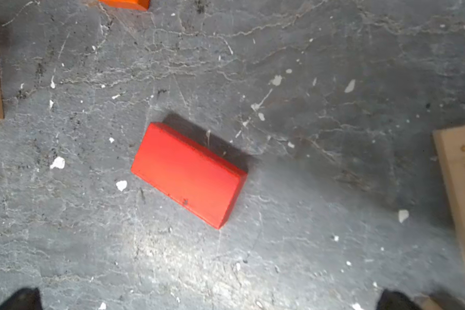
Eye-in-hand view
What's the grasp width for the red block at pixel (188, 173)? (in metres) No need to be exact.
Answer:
0.03 m
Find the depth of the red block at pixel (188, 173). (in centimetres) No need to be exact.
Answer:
19 cm
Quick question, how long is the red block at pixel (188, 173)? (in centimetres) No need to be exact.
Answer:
6 cm
